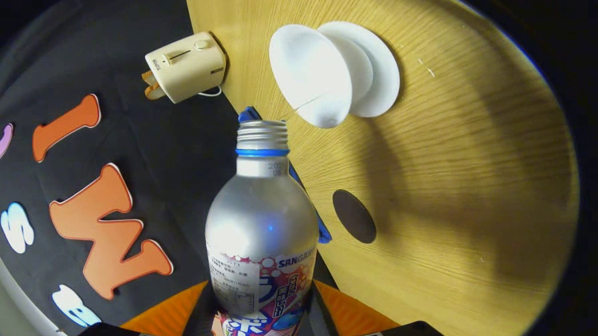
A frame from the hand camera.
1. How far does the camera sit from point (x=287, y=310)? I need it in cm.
Somewhere near 9.3 cm.
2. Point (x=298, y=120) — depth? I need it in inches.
11.4 in, roughly.
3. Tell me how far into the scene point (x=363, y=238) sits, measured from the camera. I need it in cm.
About 28.2 cm from the camera.
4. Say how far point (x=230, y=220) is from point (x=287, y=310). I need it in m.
About 0.068 m.
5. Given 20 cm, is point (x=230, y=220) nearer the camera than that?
Yes
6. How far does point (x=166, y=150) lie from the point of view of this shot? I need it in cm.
Estimated at 45.8 cm.
